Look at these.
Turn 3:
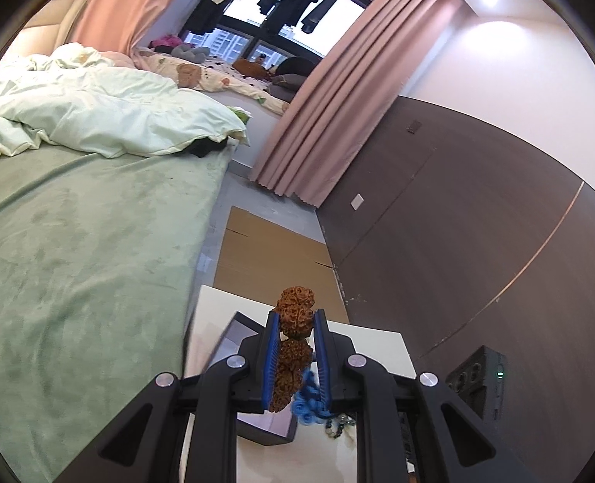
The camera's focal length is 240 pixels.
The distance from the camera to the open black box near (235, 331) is 25.7 cm.
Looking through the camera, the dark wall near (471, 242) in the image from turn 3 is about 72.6 cm away.
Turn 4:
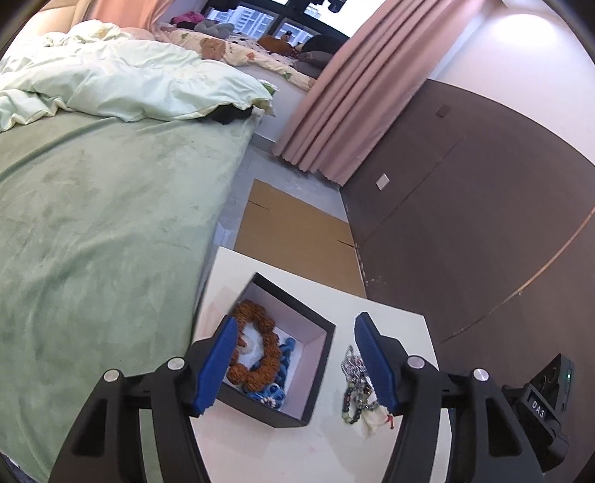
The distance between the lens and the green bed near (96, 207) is 23.2 cm.
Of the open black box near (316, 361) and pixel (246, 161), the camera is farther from pixel (246, 161).
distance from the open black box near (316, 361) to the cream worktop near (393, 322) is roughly 24.3 cm
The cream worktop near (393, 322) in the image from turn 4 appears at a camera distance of 39.9 cm.
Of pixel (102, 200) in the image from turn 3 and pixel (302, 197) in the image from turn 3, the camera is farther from pixel (302, 197) in the image from turn 3.
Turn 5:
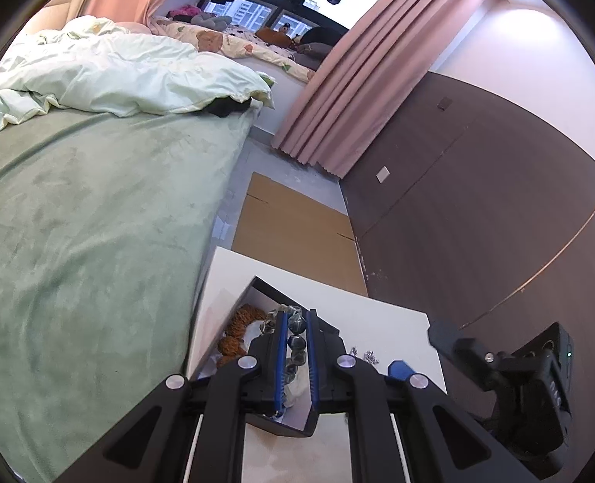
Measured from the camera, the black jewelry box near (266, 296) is 23.1 cm away.
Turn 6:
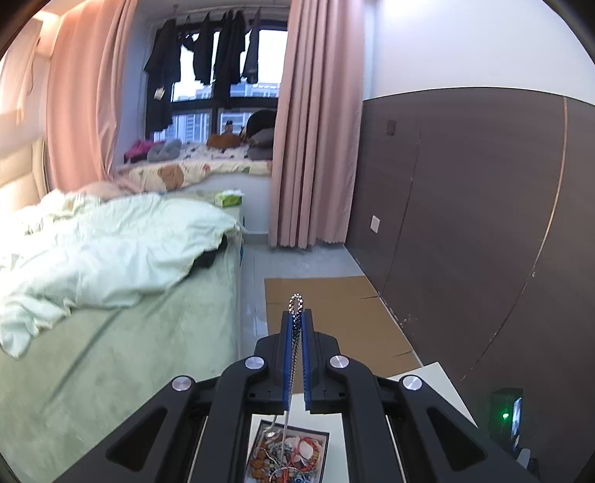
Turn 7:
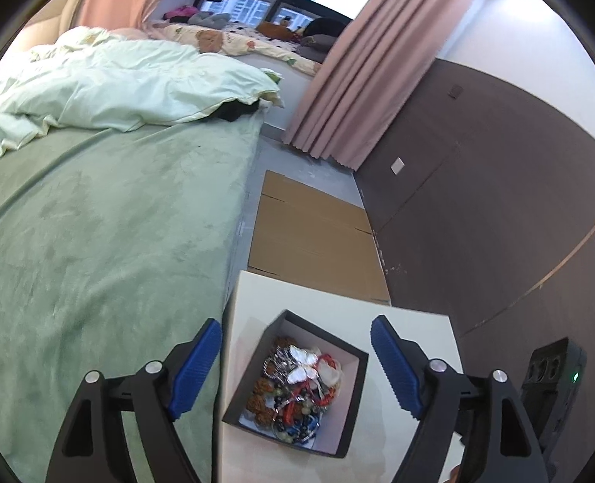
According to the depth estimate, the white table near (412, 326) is 36.9 cm from the camera.
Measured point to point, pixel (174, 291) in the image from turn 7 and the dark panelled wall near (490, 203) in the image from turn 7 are 102.0 cm apart.
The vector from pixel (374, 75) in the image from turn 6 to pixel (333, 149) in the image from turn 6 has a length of 71.1 cm.
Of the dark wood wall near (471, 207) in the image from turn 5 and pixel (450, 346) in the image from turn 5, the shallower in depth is pixel (450, 346) in the image from turn 5.
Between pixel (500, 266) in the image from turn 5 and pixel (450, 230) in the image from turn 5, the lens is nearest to pixel (500, 266) in the image from turn 5.
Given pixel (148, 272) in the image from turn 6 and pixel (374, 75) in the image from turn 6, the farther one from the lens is pixel (374, 75) in the image from turn 6.
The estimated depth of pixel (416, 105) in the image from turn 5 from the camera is 124.4 cm.
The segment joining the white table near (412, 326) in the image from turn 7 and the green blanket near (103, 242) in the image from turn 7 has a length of 49.4 cm.
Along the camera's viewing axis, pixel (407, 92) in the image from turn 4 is 129.4 cm out.
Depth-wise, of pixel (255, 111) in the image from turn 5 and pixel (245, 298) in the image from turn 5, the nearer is pixel (245, 298) in the image from turn 5.
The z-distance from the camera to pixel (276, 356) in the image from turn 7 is 20.6 cm.
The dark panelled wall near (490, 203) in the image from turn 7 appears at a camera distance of 69.2 cm.
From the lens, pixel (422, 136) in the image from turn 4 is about 117.1 cm away.
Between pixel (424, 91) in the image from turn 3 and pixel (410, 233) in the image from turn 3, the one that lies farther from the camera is pixel (424, 91) in the image from turn 3.
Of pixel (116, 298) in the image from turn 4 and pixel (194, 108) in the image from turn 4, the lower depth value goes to pixel (116, 298) in the image from turn 4.
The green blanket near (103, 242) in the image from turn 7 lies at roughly 22.1 cm from the camera.
